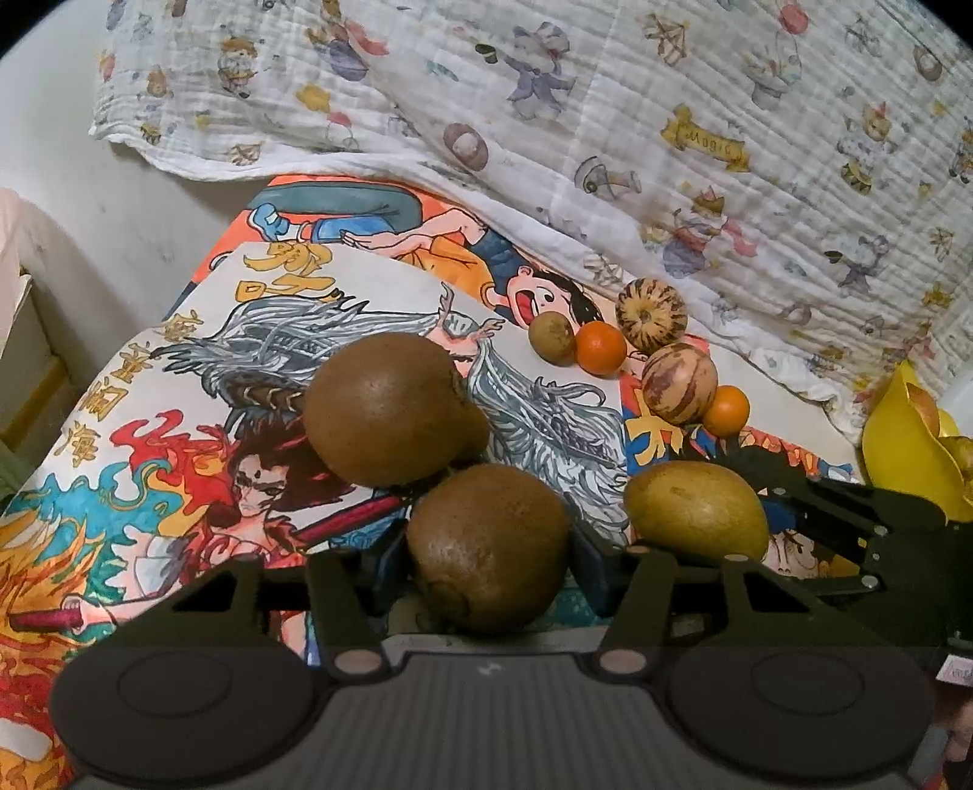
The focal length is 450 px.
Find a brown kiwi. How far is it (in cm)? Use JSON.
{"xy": [387, 407], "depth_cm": 15.0}
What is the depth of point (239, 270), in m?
0.213
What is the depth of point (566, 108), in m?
0.245
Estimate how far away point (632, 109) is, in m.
0.235
